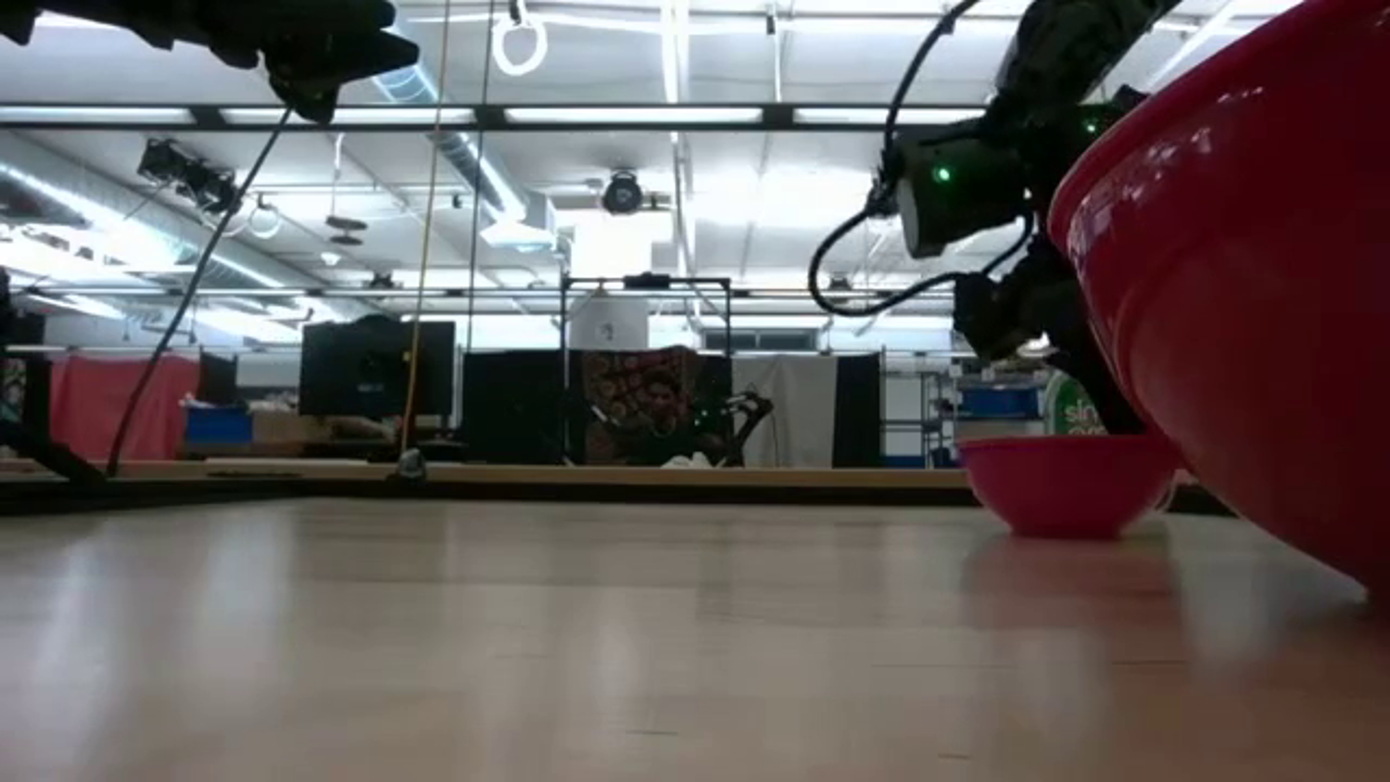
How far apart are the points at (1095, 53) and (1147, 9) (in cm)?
4.1
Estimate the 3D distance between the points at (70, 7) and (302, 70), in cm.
11.1
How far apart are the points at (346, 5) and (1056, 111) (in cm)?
41.1
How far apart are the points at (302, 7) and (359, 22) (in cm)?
2.6
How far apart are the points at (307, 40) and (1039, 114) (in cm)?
44.6
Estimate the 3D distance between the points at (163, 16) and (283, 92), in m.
0.074
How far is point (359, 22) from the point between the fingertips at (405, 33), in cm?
2.9
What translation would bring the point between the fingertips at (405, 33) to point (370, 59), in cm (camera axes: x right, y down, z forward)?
-2.8, 0.6, 1.8
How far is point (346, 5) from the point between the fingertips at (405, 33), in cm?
3.6
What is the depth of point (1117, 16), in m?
0.400
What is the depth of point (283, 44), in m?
0.421
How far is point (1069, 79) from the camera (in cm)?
40.4
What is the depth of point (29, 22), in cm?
39.0
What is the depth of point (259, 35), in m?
0.405
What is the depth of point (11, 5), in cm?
37.9
